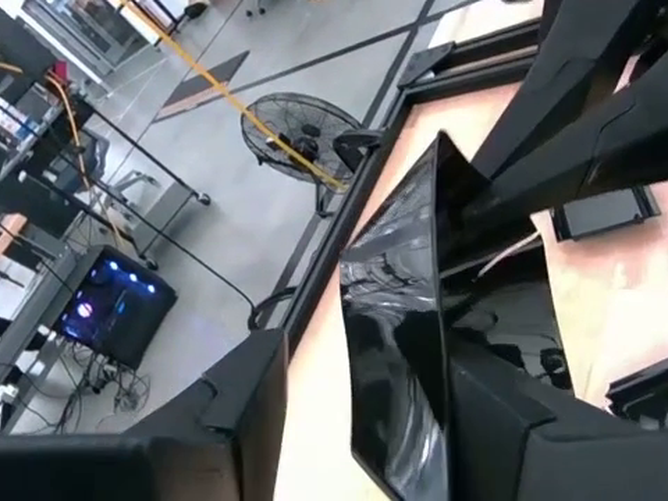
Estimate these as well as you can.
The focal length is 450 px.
1. How far is the point at 153,263 from where the picture was taken? Reply in plain English.
Around 294 cm.
2. How far does the point at 86,259 lie from the point of view of this shot? Reply in plain English.
I'd estimate 227 cm.
3. Give the depth of the point at 564,152 relative to the camera. Reply in plain English.
The camera is 12 cm from the point at 564,152.
4. Say whether the point at 59,427 is located less than 500 cm from the camera that shot this. Answer yes or no.
yes
5. Depth of the point at 209,356 from the viewer? Reply in plain English.
Approximately 204 cm.
6. What depth does the camera see the point at 234,272 at? Reply in plain English.
Approximately 232 cm.
7. Report the depth value at the point at 660,373. Reply in plain English.
It's roughly 26 cm from the lens.
